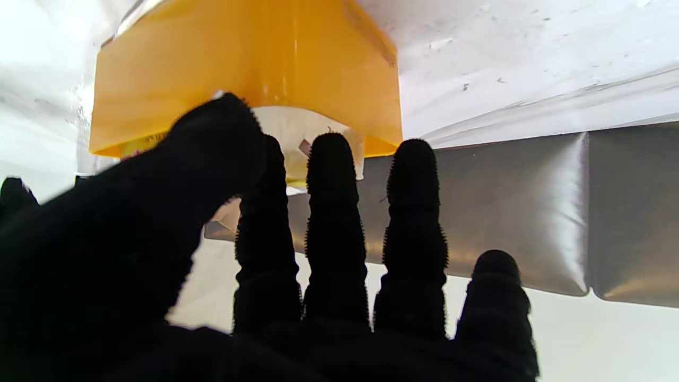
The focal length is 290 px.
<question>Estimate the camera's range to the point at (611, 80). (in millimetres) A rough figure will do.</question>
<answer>206</answer>
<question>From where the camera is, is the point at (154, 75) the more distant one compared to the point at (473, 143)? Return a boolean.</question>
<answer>false</answer>
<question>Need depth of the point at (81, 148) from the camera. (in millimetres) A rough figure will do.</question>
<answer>437</answer>
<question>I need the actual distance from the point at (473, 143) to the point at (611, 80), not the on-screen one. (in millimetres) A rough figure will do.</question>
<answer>188</answer>
